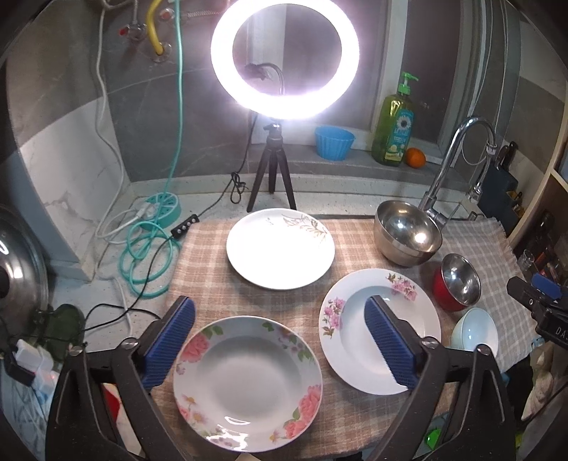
Looking through the camera, the spot at (183, 102) is about 39.6 centimetres away.
Seen from the camera, the checked cloth at (206, 248) lies at a depth of 38.4 centimetres.
Of the two, the rose-rimmed deep plate at (247, 383) and the orange at (415, 158), the farther is the orange.
Of the two, the plain white plate at (280, 248) and the pink-blossom plate at (359, 340), the farther is the plain white plate.
Seen from the camera, the tripod at (272, 170) lies at a depth of 49.0 centimetres.
The spot at (152, 108) has a depth from the camera of 38.7 centimetres.
From the lens, the spot at (339, 388) is about 22.9 centimetres away.
